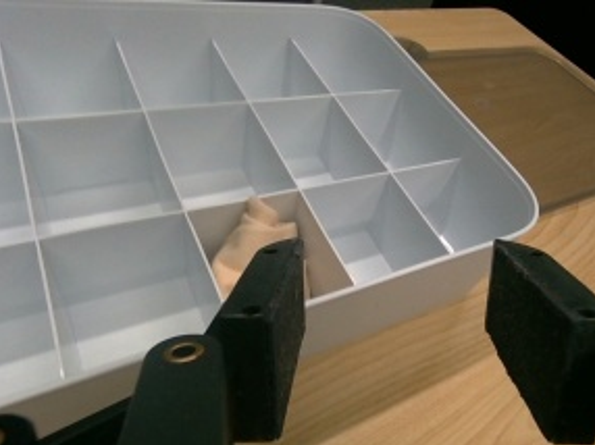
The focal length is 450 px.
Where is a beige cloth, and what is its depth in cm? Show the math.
Position in the image: (261, 229)
Edges: (212, 270), (277, 214)
Span in pixels = sqrt((277 - 212)^2 + (270 - 214)^2) = 86 px
True span ≈ 4.2 cm
Depth = focal length * true span / span in pixels = 450 * 4.2 / 86 = 22.0 cm
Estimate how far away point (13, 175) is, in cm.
24.3
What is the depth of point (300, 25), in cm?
34.5
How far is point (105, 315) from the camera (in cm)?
22.9
